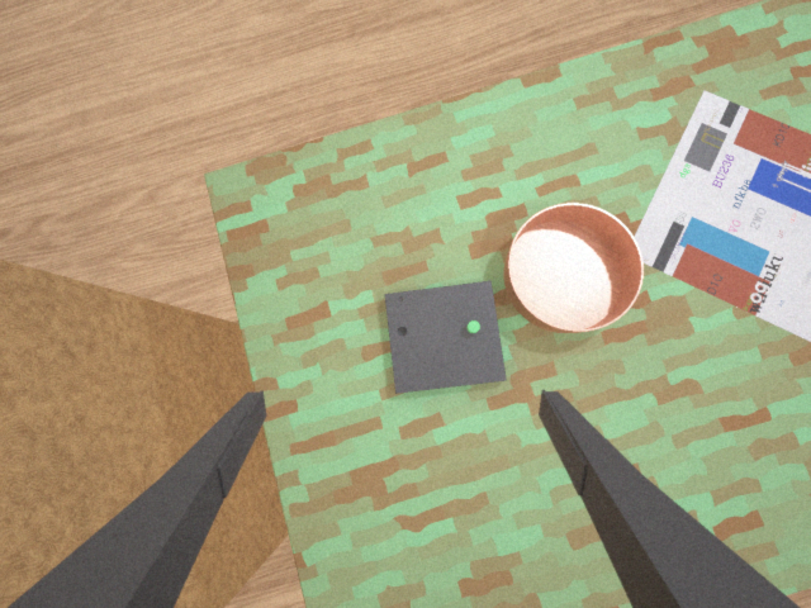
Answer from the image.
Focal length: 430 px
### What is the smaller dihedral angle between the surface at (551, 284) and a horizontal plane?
0°.

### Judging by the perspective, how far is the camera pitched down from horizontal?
80°.

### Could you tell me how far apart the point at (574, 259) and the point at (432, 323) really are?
16.4 cm.

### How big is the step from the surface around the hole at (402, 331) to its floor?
0.7 cm.

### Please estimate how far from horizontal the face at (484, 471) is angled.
0°.

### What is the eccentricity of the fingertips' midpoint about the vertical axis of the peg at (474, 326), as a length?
7.6 cm.

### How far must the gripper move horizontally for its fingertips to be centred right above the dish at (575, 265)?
18.5 cm.

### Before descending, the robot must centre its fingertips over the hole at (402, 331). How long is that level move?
5.5 cm.

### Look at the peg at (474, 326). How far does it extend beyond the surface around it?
1.2 cm.

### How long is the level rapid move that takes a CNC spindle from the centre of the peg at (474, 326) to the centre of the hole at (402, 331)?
7.0 cm.

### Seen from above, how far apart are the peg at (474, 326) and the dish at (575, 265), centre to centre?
11.1 cm.

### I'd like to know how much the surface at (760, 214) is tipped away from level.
0°.

